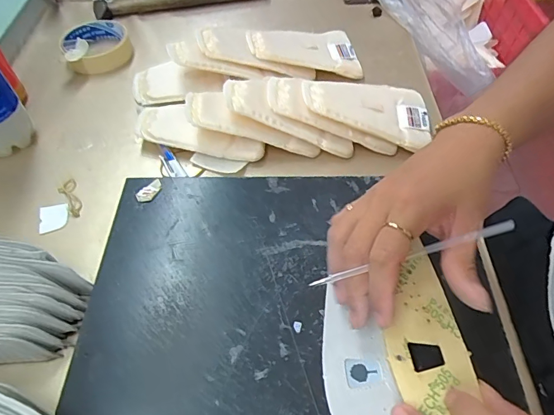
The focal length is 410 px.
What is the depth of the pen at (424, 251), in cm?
25.6
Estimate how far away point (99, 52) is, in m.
0.519
